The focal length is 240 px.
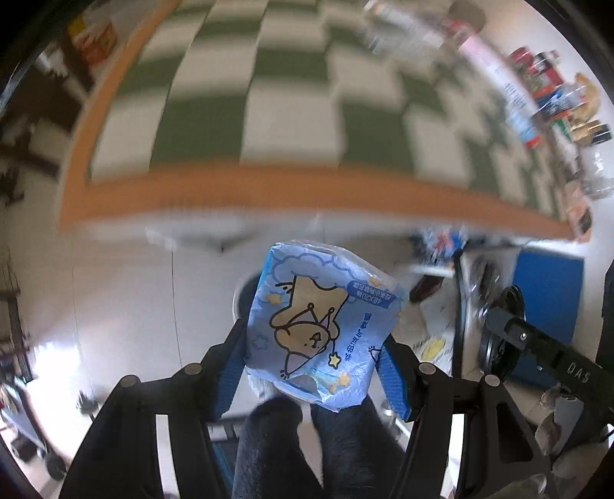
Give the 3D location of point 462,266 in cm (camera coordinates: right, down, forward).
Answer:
(43.6, 1.5, 57.4)

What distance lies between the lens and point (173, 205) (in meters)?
0.158

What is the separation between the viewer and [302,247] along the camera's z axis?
108mm

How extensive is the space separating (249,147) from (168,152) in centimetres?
7.2

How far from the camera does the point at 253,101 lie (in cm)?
17.5

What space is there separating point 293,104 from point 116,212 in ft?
0.601

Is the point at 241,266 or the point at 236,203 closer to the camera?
the point at 236,203

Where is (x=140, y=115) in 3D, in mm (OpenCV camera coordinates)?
(-166, -142, 152)

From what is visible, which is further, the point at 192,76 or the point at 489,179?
the point at 489,179

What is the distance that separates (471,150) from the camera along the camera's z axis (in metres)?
0.228

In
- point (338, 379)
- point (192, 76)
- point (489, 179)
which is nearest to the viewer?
point (338, 379)

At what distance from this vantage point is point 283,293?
4.14 inches

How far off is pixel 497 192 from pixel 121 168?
429mm

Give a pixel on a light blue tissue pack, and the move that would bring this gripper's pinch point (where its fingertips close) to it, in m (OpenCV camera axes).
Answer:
(319, 326), offset (0.004, -0.006, -0.029)

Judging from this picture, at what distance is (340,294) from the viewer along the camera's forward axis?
0.102 m

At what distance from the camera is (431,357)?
93.5 cm

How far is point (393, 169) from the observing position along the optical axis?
197 mm

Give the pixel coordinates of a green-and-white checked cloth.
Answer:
(269, 96)
